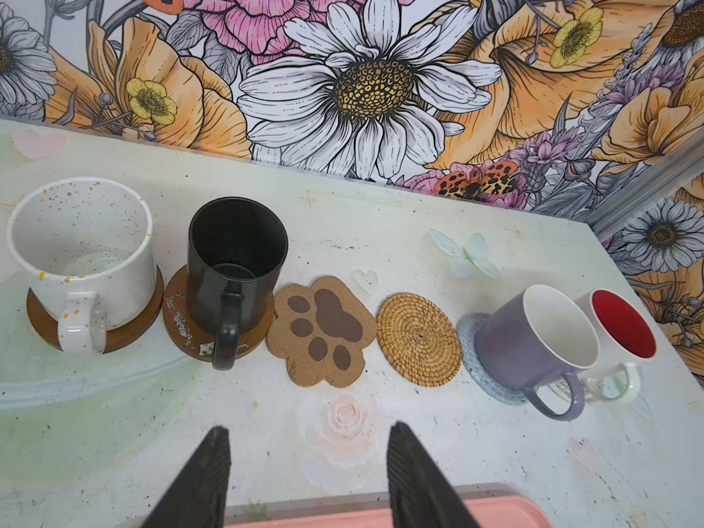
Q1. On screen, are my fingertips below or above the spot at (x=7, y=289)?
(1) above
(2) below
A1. (2)

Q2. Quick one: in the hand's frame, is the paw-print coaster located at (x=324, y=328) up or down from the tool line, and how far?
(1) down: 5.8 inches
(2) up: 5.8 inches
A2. (1)

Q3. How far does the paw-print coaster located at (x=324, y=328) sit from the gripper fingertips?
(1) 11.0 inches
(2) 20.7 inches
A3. (1)

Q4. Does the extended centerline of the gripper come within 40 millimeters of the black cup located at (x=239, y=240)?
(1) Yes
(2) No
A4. (2)

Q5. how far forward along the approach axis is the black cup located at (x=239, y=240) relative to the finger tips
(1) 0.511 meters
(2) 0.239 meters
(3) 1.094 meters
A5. (2)

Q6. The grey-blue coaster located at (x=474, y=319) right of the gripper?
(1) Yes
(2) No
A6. (1)

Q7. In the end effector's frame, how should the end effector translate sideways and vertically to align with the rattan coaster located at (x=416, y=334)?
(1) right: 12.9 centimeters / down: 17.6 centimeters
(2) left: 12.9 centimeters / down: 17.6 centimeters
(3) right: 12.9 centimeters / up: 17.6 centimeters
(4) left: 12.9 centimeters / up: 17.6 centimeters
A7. (1)

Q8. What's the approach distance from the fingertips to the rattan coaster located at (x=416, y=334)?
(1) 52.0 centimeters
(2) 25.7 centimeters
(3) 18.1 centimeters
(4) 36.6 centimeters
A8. (2)

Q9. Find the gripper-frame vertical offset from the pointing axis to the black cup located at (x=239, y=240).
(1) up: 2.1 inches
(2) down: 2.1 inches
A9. (2)

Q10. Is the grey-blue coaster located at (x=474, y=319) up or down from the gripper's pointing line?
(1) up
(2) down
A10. (2)

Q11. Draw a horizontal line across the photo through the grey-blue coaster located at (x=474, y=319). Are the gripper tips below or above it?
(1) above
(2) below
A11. (2)

